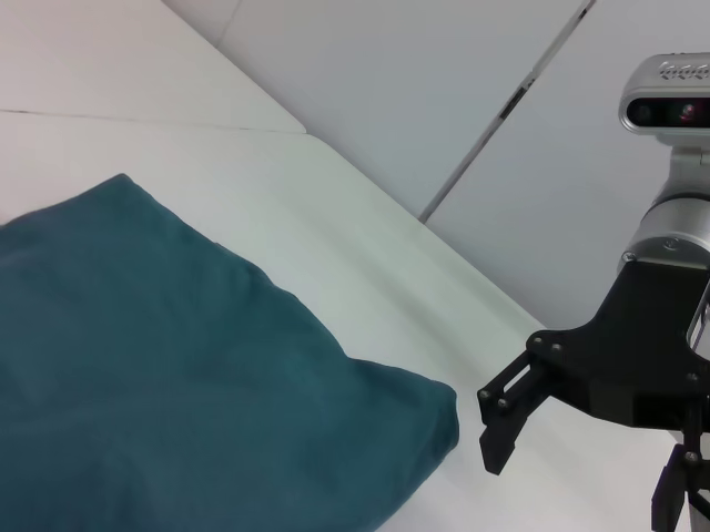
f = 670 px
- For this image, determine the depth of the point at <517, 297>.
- 84.3 centimeters
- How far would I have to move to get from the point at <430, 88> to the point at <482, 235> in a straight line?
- 19.2 centimeters
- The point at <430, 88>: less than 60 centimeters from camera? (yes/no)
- no
